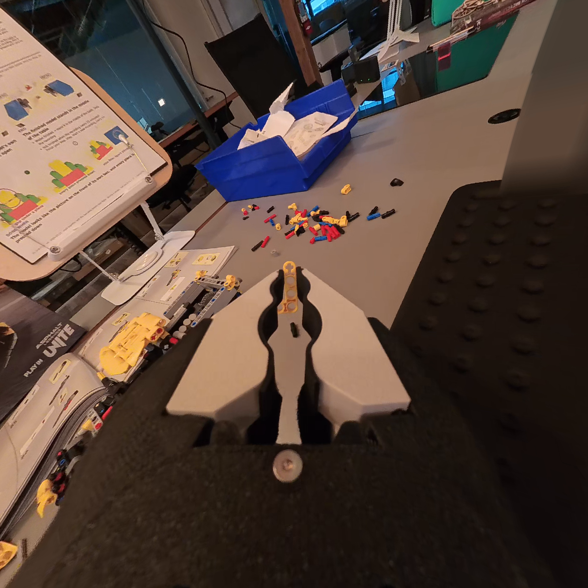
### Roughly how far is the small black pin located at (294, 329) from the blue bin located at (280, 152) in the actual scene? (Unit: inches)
12.2 in

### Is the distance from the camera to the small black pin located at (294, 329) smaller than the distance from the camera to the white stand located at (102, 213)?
yes

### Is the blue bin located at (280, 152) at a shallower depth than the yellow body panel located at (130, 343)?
no

